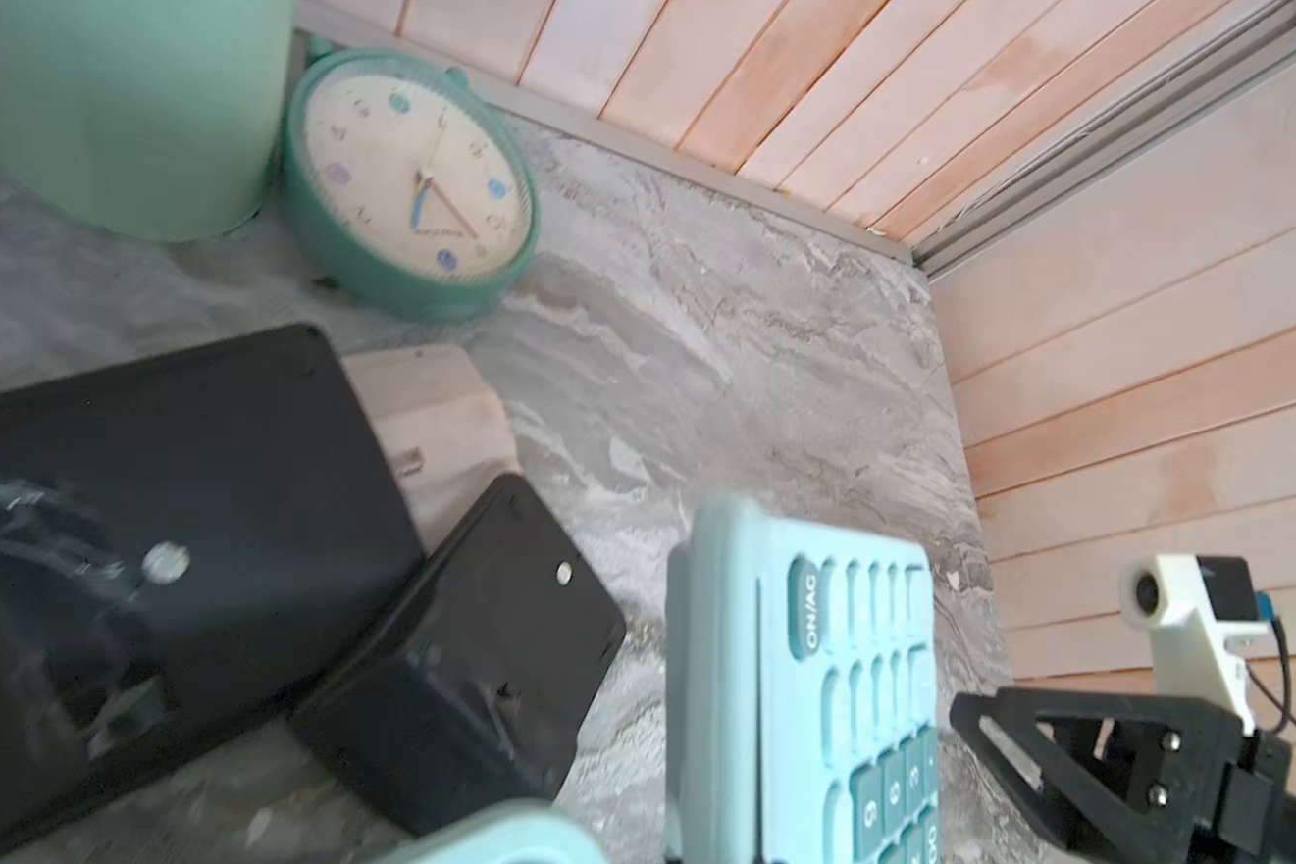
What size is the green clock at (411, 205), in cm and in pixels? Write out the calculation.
Physical span ≈ 12.9 cm
Opposite edges: (411, 57), (411, 319)
Span in pixels = 319 - 57 = 262 px
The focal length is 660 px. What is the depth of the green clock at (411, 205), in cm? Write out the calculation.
Distance from the camera = focal length · physical span / span in pixels = 660 · 12.9 / 262 = 32.5 cm
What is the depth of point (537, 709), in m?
0.314
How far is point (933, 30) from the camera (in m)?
0.479
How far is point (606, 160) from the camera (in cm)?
46.0
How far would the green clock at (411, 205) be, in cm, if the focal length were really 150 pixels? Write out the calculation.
Distance from the camera = focal length · physical span / span in pixels = 150 · 12.9 / 262 = 7.4 cm
